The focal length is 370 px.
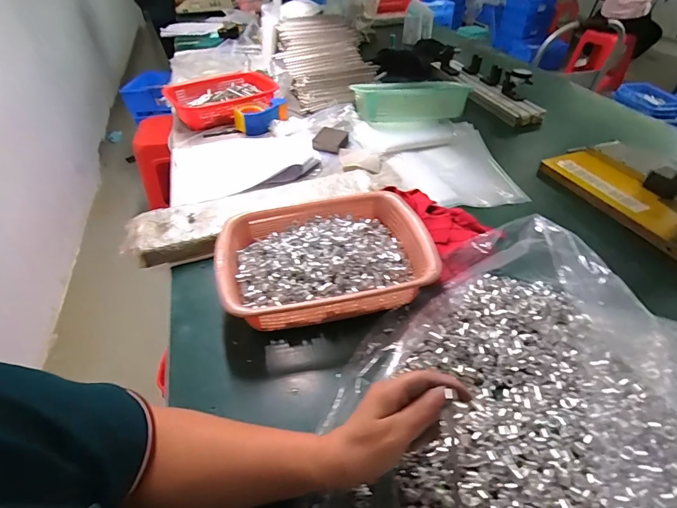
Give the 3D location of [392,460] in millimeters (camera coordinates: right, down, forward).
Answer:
(45, 173, 312)

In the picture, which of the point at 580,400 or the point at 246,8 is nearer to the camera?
the point at 580,400

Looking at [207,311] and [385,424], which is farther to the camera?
[207,311]

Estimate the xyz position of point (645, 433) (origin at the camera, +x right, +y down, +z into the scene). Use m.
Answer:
(0.301, 0.176, 0.366)

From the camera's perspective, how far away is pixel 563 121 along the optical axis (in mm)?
970

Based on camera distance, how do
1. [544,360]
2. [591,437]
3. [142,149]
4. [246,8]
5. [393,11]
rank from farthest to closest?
[246,8] → [393,11] → [142,149] → [544,360] → [591,437]

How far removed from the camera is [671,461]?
347 millimetres

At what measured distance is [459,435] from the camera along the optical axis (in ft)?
1.278

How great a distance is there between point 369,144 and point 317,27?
0.551 meters

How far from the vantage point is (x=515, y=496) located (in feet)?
1.153

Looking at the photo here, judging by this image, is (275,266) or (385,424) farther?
(275,266)

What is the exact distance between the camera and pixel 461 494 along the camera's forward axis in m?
0.353

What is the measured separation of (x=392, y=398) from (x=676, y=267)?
0.586 m

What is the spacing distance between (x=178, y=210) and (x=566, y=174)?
0.760 meters

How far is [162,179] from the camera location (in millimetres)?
1533

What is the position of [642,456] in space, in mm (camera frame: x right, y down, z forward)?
(289, 193, 355)

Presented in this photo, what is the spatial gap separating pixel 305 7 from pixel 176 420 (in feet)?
4.771

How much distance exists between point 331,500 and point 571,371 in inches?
12.11

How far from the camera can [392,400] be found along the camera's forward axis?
0.320 metres

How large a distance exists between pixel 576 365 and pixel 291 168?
0.592 metres

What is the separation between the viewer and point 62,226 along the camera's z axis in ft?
5.161

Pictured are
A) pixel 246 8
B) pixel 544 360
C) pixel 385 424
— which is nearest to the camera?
pixel 385 424

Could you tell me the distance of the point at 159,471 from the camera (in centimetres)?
31.4
